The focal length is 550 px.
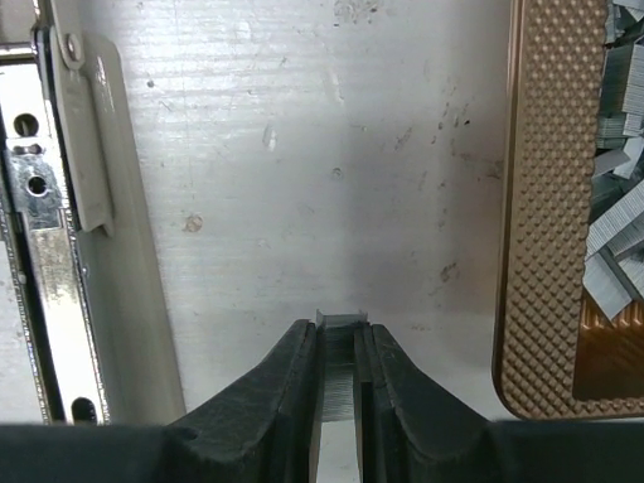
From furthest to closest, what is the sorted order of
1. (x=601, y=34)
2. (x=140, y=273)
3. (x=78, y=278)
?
1. (x=140, y=273)
2. (x=78, y=278)
3. (x=601, y=34)

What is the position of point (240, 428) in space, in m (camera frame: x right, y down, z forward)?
(-0.011, 0.026, 0.076)

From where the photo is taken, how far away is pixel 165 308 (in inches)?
6.36

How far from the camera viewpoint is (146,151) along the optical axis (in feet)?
0.50

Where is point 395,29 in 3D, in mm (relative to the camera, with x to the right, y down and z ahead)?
(20, -59, 153)

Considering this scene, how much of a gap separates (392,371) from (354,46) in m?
0.09

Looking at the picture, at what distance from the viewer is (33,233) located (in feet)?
0.42

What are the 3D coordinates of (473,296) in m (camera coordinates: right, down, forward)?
(0.048, 0.017, 0.169)

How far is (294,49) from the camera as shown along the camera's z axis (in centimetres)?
15.2

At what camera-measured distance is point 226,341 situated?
16.5 cm

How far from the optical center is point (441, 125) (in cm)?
15.9

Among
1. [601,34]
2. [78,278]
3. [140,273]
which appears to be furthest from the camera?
[140,273]

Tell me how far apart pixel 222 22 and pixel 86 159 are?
0.170 feet

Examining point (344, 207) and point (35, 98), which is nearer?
point (35, 98)

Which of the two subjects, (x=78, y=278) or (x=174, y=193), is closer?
(x=78, y=278)

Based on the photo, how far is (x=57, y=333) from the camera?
0.436 feet

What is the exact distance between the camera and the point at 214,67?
0.15m

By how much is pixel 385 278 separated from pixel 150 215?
0.231 feet

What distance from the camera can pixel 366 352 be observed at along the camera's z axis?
4.53 inches

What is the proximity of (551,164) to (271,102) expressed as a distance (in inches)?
3.04

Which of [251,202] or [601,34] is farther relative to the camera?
[251,202]

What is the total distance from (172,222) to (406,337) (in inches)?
3.09

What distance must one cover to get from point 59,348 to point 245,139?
0.236 ft
